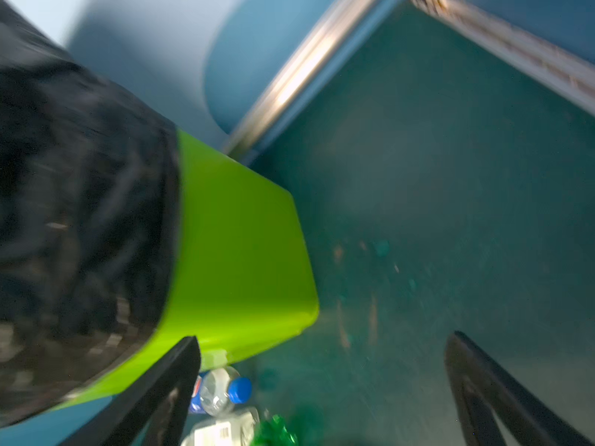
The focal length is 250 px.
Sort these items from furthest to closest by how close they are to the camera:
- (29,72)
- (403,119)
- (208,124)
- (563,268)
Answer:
1. (208,124)
2. (403,119)
3. (563,268)
4. (29,72)

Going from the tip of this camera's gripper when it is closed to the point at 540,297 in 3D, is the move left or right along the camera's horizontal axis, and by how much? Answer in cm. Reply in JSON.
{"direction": "right", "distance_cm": 21.0}

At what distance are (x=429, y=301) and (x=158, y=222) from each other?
0.922 ft

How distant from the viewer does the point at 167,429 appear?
85mm

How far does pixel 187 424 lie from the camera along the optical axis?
1.487ft

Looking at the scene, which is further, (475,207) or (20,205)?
(475,207)

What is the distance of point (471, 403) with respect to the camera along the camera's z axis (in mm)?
83

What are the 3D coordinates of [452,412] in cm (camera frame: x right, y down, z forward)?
(14.7, 16.8, 24.3)

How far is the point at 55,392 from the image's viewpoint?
0.19 m

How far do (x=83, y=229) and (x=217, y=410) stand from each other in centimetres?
34.2

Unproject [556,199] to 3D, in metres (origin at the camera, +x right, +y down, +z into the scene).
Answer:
(0.240, -0.020, 0.218)

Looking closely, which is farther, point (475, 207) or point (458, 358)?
point (475, 207)

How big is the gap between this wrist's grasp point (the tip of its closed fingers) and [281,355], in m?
0.33

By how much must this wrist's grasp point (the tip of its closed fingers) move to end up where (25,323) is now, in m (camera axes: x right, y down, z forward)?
(-0.152, 0.007, 0.053)

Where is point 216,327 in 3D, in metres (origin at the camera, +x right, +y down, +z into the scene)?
(-0.075, 0.091, 0.248)

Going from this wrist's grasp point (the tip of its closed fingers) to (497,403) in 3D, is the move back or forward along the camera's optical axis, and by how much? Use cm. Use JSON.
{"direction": "back", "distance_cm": 2.7}

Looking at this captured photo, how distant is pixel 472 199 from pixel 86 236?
0.35 m

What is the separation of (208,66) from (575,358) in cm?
53.9

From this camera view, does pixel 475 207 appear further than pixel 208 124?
No

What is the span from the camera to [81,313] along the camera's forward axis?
169 mm

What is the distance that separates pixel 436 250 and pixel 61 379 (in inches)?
13.01

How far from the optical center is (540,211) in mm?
224

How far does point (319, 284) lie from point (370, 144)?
21.0 centimetres

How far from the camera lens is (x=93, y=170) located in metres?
0.20

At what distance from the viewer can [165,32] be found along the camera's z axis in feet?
1.15

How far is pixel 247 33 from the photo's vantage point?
0.38m

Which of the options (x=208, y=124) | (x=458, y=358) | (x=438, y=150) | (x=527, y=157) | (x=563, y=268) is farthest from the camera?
(x=208, y=124)
